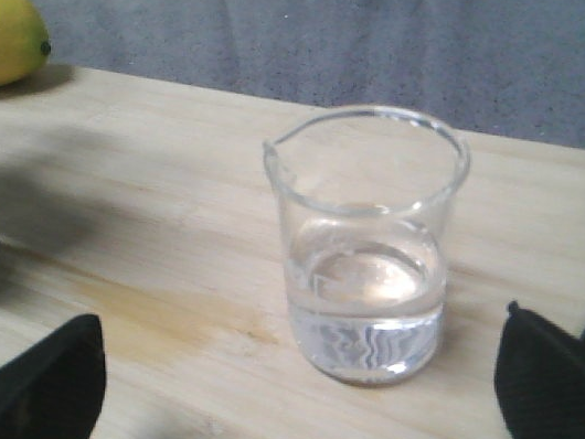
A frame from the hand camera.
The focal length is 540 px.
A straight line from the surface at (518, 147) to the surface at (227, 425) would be 17.3 centimetres long.
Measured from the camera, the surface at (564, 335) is 10.0 centimetres away.
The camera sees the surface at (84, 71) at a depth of 34.3 centimetres.
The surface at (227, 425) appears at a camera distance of 13.9 centimetres.
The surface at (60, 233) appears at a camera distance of 20.9 centimetres.
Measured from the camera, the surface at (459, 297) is 16.8 centimetres away.
